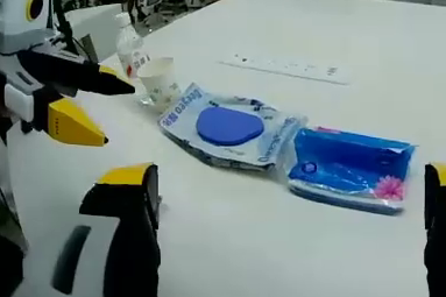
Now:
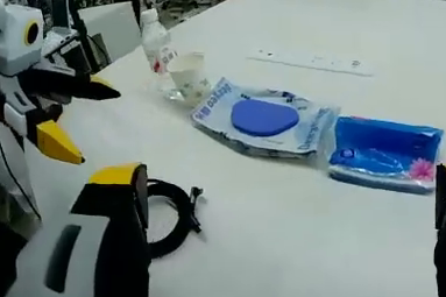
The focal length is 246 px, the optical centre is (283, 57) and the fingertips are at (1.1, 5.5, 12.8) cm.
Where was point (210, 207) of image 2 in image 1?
[172, 216]
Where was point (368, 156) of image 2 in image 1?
[331, 172]
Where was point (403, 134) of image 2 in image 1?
[368, 149]
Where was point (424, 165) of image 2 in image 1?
[392, 184]
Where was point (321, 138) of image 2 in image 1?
[282, 150]
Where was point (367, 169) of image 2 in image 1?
[328, 185]
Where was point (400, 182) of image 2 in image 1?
[364, 200]
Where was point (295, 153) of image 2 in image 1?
[254, 165]
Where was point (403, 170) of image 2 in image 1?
[368, 188]
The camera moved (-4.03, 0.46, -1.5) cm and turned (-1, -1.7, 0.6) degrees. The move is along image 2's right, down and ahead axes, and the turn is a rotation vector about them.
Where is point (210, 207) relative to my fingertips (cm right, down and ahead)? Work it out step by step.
Same point in image 1: (172, 216)
Lens distortion: too large to triangulate
Depth ≈ 24.9 cm
Right of the camera ≈ -8.9 cm
Down from the camera ≈ 18.3 cm
Offset = (right, down, depth) − fingertips = (-8.9, 18.3, 24.9) − (1.1, 5.5, 12.8) = (-10.0, 12.8, 12.1) cm
Between the fingers? no
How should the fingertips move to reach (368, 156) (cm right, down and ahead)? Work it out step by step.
Same point in image 1: (331, 172)
Lens distortion: too large to triangulate
Depth ≈ 26.7 cm
Right of the camera ≈ 10.3 cm
Down from the camera ≈ 11.9 cm
Offset = (right, down, depth) − fingertips = (10.3, 11.9, 26.7) − (1.1, 5.5, 12.8) = (9.2, 6.4, 13.9) cm
Between the fingers? no
